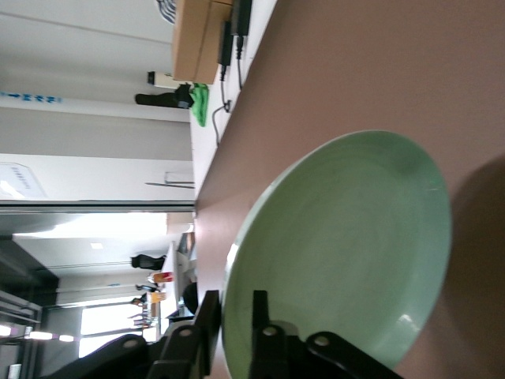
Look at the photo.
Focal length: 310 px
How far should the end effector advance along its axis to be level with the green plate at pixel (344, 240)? Around 1.3in forward.
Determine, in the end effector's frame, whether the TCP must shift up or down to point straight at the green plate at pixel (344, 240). The gripper should go up.
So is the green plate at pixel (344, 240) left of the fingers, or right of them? Should be right.
